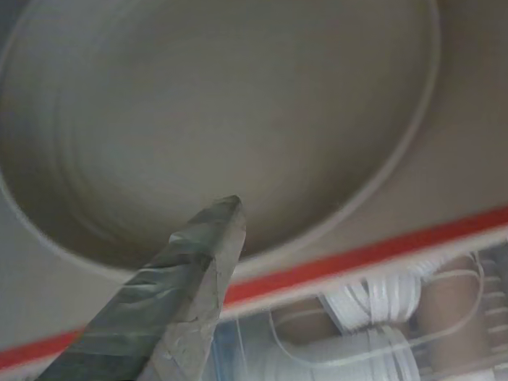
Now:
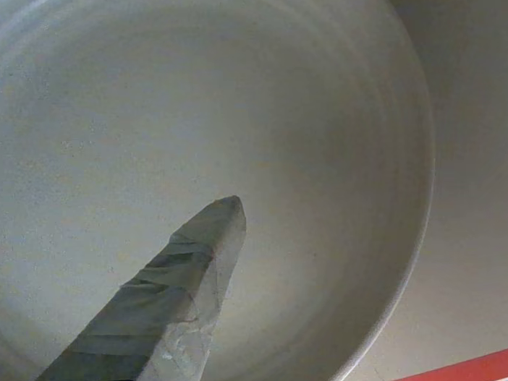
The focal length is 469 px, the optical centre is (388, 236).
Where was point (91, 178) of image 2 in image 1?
[174, 105]
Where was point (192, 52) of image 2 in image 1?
[256, 14]
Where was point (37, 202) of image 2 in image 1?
[133, 122]
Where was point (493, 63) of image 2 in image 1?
[492, 5]
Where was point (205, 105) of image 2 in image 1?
[264, 50]
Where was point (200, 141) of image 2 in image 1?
[259, 75]
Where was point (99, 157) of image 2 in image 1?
[181, 91]
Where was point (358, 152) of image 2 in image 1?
[382, 71]
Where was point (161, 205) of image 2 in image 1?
[226, 121]
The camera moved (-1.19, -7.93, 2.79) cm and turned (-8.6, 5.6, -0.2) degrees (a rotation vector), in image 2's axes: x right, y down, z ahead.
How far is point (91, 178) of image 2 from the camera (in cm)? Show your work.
Same point in image 1: (174, 105)
Lens distortion: small
Without the rotation = (174, 105) rotated by (8.6, -5.6, 0.2) degrees = (102, 15)
Shift in y = 15 - 178 = -163 px
Pixels from centre = 15 - 236 = -221 px
Depth = (focal length * move down - pixels from centre * move ahead) / shift = (469 * (-7.93) - (-221) * 2.79) / (-163) = (-3719.17 - (-616.59)) / (-163) = -3102.58 / (-163) = 19.0 cm
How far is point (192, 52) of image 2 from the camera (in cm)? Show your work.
Same point in image 1: (256, 14)
Lens distortion: small
Without the rotation = (256, 14) rotated by (8.6, -5.6, 0.2) degrees = (191, -90)
Shift in y = -90 - 52 = -142 px
Pixels from centre = -90 - 236 = -326 px
Depth = (focal length * move down - pixels from centre * move ahead) / shift = (469 * (-7.93) - (-326) * 2.79) / (-142) = (-3719.17 - (-909.54)) / (-142) = -2809.63 / (-142) = 19.8 cm
